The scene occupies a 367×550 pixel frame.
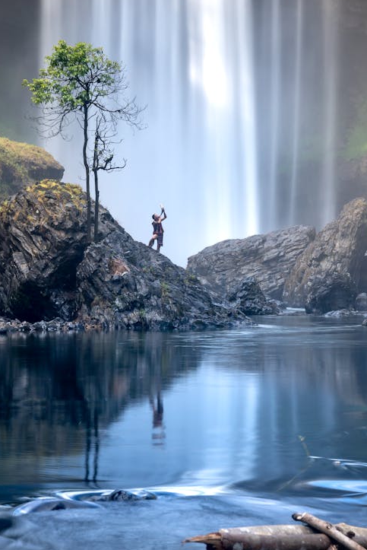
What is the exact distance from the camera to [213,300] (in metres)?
32.8

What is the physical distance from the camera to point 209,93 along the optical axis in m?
59.5

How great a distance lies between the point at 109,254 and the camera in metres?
28.8

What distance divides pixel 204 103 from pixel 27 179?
25.3 m

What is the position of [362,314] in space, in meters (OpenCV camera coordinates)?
(9.74, 2.15, 40.24)

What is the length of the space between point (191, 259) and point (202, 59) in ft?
51.9

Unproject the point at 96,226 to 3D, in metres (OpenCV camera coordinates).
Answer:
(-3.46, -1.95, 29.52)

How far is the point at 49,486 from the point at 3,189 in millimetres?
31348

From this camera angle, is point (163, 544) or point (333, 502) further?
point (333, 502)

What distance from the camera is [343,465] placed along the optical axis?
25.2 ft

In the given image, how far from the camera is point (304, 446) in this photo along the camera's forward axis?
28.1ft

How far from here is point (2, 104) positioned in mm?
63633

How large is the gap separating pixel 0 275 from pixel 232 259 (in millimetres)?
25425

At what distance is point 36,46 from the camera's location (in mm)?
65057

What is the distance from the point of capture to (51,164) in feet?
132

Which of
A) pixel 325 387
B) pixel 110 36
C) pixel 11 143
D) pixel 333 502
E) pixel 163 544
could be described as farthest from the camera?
pixel 110 36

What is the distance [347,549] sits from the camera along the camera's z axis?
3.85 meters

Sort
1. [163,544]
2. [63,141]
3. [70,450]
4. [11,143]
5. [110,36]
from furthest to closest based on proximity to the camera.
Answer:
[63,141] > [110,36] > [11,143] > [70,450] > [163,544]

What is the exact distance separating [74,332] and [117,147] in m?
42.4

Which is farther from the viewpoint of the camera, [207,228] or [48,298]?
[207,228]

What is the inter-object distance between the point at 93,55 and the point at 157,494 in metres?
28.3

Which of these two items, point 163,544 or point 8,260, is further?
point 8,260

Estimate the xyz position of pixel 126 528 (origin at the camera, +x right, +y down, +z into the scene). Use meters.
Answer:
(-0.43, 1.89, 5.64)
